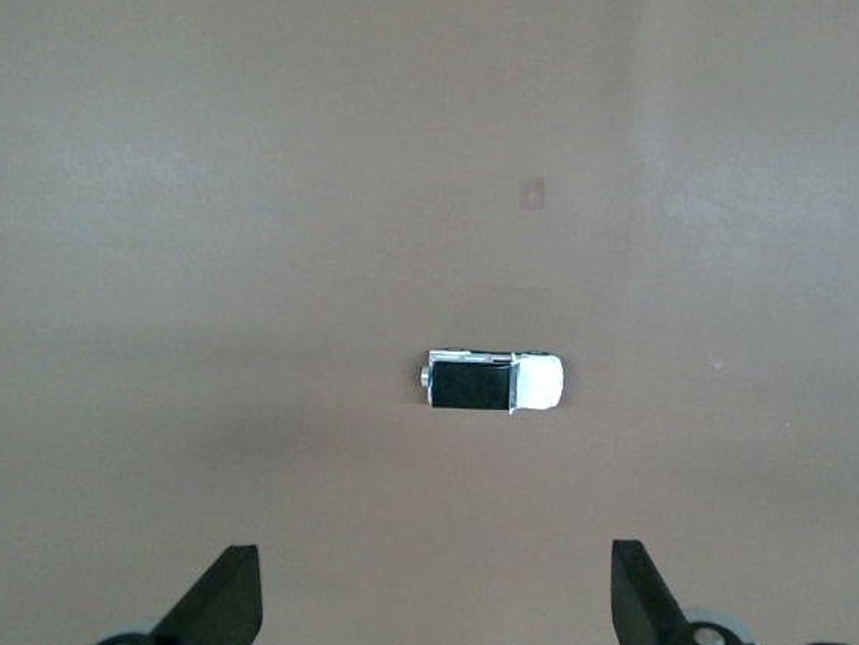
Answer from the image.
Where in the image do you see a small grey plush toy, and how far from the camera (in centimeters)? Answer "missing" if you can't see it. missing
